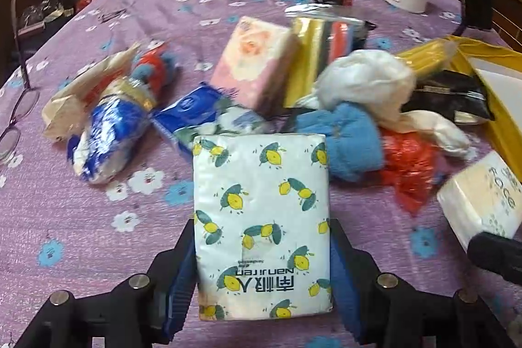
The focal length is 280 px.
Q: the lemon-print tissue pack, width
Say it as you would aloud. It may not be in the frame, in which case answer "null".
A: Two inches.
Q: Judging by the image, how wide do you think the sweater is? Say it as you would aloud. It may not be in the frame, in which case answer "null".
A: null
